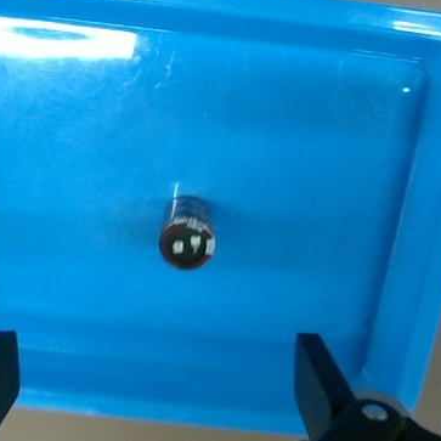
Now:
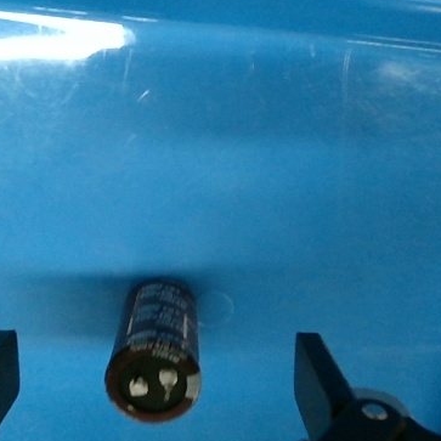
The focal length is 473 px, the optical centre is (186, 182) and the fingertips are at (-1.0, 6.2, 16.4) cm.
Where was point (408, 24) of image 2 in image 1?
[346, 40]
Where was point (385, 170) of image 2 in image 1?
[329, 130]
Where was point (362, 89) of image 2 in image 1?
[315, 78]
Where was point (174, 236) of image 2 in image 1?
[197, 169]
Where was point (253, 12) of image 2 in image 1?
[248, 30]
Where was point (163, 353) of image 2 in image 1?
[193, 225]
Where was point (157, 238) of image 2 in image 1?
[186, 171]
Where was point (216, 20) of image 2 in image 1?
[225, 34]
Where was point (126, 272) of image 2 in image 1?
[165, 193]
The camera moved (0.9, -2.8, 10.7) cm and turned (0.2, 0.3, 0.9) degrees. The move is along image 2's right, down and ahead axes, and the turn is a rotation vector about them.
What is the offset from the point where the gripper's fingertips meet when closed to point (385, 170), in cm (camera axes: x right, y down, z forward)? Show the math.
Match in image 1: (329, 130)
Lens distortion: small
With the camera's turn undone = (329, 130) rotated by (-0.2, -0.3, -0.9) degrees = (325, 130)
Disparity in x = 325 − 385 = -60 px
Pixels from centre = 325 − 186 = 139 px
Depth = (focal length × move right − pixels from centre × move ahead) / disparity = (473 × 0.9 − 139 × 10.7) / (-60) = (425.7 − 1487.3) / (-60) = -1061.6 / (-60) = 17.7 cm
Right of the camera = (x − centre x) × depth / focal length = (385 − 186) × 17.7 / 473 = 7.4 cm
Down from the camera = (y − centre y) × depth / focal length = (170 − 182) × 17.7 / 473 = -0.4 cm
From the fingertips = (right, down, depth) − fingertips = (7.4, -0.4, 17.7) − (-1.0, 6.2, 16.4) = (8.4, -6.6, 1.3) cm
Between the fingers? no
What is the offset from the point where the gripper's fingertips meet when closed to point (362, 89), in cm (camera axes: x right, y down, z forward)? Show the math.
Match in image 1: (315, 78)
Lens distortion: small
With the camera's turn undone = (315, 78) rotated by (-0.2, -0.3, -0.9) degrees = (311, 78)
Disparity in x = 311 − 362 = -51 px
Pixels from centre = 311 − 186 = 125 px
Depth = (focal length × move right − pixels from centre × move ahead) / disparity = (473 × 0.9 − 125 × 10.7) / (-51) = (425.7 − 1337.5) / (-51) = -911.8 / (-51) = 17.9 cm
Right of the camera = (x − centre x) × depth / focal length = (362 − 186) × 17.9 / 473 = 6.7 cm
Down from the camera = (y − centre y) × depth / focal length = (89 − 182) × 17.9 / 473 = -3.5 cm
From the fingertips = (right, down, depth) − fingertips = (6.7, -3.5, 17.9) − (-1.0, 6.2, 16.4) = (7.7, -9.7, 1.5) cm
Between the fingers? no
